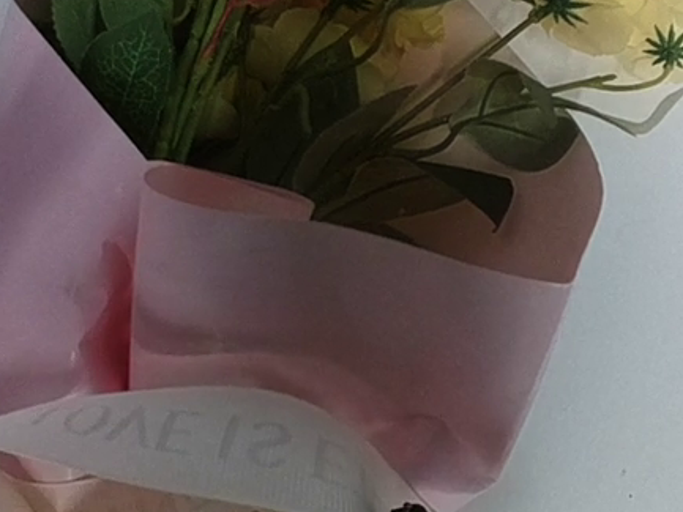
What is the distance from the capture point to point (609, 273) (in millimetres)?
204

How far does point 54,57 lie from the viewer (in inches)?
4.52

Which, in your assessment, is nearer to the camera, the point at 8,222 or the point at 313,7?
the point at 8,222

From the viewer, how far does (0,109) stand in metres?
0.117

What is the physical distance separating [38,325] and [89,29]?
0.261ft

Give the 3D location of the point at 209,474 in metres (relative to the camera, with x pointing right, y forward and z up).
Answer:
(-0.021, 0.081, -0.035)

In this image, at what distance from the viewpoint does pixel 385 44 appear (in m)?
0.154

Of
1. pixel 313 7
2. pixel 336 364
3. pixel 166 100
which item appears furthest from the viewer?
pixel 313 7

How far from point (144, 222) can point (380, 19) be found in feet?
0.316

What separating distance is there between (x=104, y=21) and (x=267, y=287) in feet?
0.305

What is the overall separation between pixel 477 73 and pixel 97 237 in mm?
108

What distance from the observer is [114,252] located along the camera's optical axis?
109 millimetres

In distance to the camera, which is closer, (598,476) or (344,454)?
(344,454)

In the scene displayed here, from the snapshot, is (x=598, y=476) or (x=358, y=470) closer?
(x=358, y=470)

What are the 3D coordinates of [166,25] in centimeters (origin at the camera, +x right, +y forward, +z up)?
(-4.6, 12.7, 5.9)

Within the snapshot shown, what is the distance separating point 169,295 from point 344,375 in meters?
0.037

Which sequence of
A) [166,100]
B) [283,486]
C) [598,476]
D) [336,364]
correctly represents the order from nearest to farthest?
[283,486] < [336,364] < [166,100] < [598,476]

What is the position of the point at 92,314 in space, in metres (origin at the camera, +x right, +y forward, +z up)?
(-0.053, 0.107, -0.012)

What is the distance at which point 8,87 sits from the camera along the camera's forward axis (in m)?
0.117

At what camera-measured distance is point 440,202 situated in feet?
0.507

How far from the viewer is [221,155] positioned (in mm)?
156

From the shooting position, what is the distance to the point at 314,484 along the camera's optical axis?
0.082 meters
